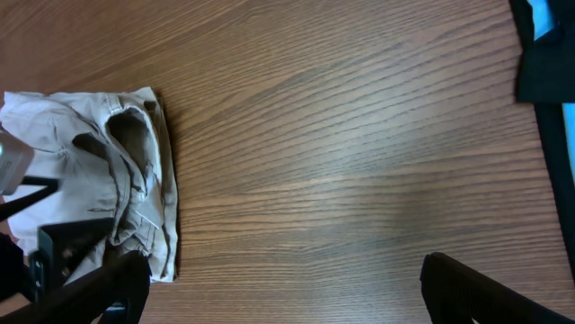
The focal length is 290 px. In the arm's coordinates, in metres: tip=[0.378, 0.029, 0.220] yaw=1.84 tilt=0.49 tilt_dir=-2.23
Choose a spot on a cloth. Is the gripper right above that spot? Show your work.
Cloth: at (94, 134)
Going straight down, the gripper lands at: (350, 185)
Error right in the picture ≈ -0.276 m
Error up in the picture ≈ 0.054 m
Picture right, in the arm's axes = (cos(yaw), sin(yaw)) = (cos(1.84), sin(1.84)) = (-0.266, 0.964)
Picture up, in the arm's axes = (-sin(yaw), cos(yaw)) = (-0.964, -0.266)
Move = error right × picture right + error up × picture up = -0.276 × (-0.266, 0.964) + 0.054 × (-0.964, -0.266) = (0.021, -0.280) m
Target = tip + move = (0.378, 0.029) + (0.021, -0.280) = (0.399, -0.251) m
Distance to move = √(0.021² + (-0.280)²) = 0.281 m
Lined up (within 0.02 m)? 0.281 ≥ 0.02, so no
